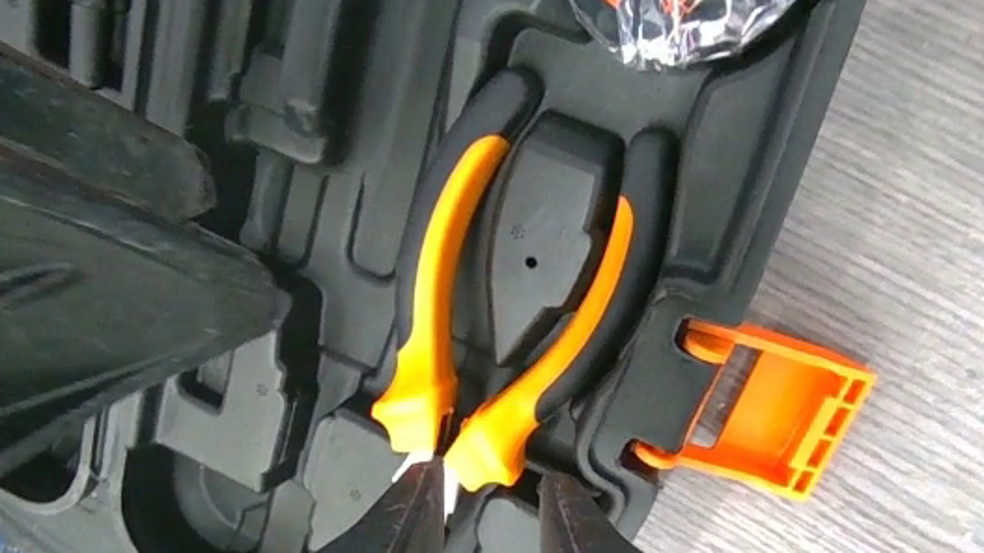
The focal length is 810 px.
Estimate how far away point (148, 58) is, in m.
0.20
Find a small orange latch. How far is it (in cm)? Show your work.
Pixel: (805, 389)
Edges: (724, 477), (787, 337)
Span in pixels = √((787 - 724)² + (477 - 337)²) = 154 px
Actual span ≈ 3.7 cm
Depth = focal length · actual span / span in pixels = 810 · 3.7 / 154 = 19.5 cm
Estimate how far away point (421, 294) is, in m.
0.19
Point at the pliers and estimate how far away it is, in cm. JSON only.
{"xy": [486, 454], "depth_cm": 19.3}
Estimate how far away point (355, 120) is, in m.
0.21
